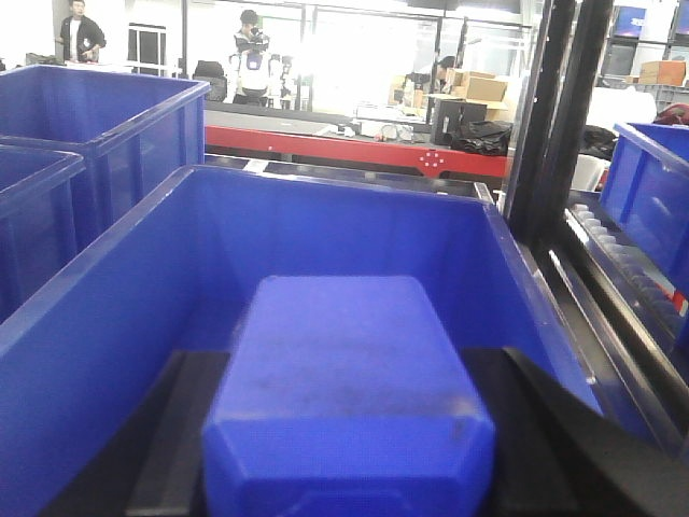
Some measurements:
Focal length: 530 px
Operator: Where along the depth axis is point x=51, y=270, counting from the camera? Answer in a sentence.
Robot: The z-distance from the camera to point x=51, y=270 is 59 centimeters.
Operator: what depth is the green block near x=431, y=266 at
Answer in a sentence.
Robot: There isn't a green block in this view.
